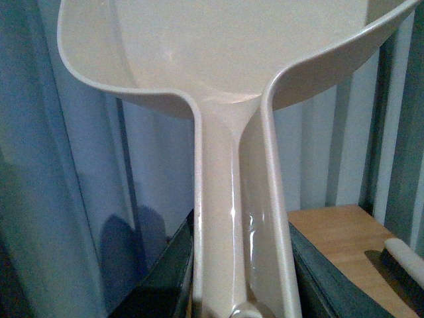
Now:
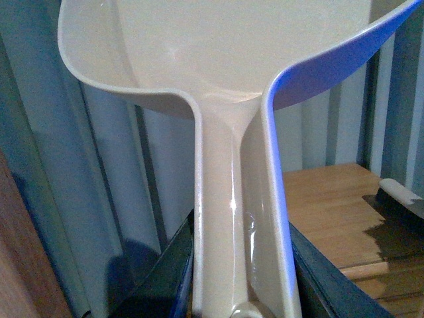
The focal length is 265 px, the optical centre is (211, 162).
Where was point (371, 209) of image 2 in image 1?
[374, 271]
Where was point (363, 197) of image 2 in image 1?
[365, 252]
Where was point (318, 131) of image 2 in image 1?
[319, 170]
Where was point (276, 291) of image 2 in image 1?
on the gripper
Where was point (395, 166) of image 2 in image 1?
[400, 213]
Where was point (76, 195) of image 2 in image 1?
[54, 229]
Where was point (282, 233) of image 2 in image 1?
on the gripper
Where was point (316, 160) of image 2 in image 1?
[315, 200]
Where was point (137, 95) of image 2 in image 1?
on the gripper
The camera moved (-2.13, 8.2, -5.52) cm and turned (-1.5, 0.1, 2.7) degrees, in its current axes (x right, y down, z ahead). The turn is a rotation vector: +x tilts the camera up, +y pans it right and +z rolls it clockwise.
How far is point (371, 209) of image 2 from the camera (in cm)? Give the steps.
In image 1: (374, 271)
Lens distortion: small
With the camera's turn undone = (374, 271) rotated by (1.5, -0.1, -2.7) degrees = (376, 255)
Parallax in y = 255 - 209 = 46 px
Pixels from centre = 255 - 162 = 93 px
Depth = (focal length * move down - pixels from centre * move ahead) / parallax = (265 * 8.2 - 93 * (-5.52)) / 46 = (2173 - (-513.36)) / 46 = 2686.36 / 46 = 58.4 cm
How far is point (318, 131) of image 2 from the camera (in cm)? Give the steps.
In image 1: (319, 170)
Lens distortion: small
With the camera's turn undone = (319, 170) rotated by (1.5, -0.1, -2.7) degrees = (319, 158)
Parallax in y = 158 - 131 = 27 px
Pixels from centre = 158 - 162 = -4 px
Depth = (focal length * move down - pixels from centre * move ahead) / parallax = (265 * 8.2 - (-4) * (-5.52)) / 27 = (2173 - 22.08) / 27 = 2150.92 / 27 = 79.7 cm
